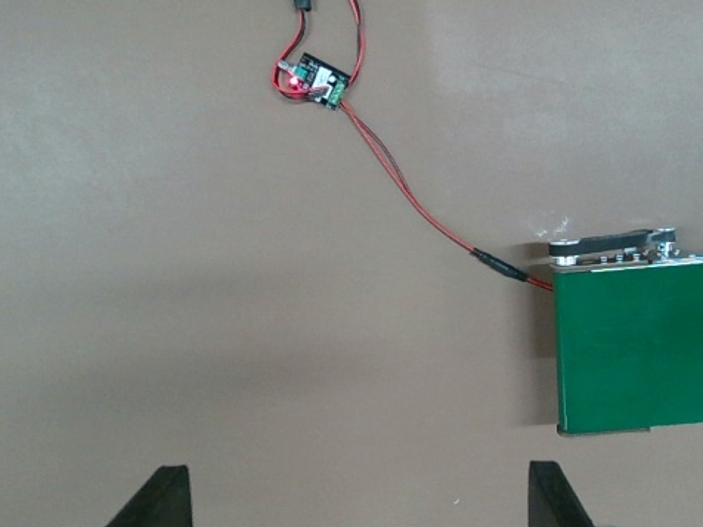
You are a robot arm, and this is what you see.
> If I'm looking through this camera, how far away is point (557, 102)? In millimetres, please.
523 millimetres
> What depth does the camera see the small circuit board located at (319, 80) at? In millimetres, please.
529 millimetres
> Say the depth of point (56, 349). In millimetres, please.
604 millimetres
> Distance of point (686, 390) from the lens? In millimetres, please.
485 millimetres
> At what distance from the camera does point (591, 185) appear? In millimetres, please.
533 millimetres
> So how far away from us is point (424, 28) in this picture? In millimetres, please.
523 millimetres
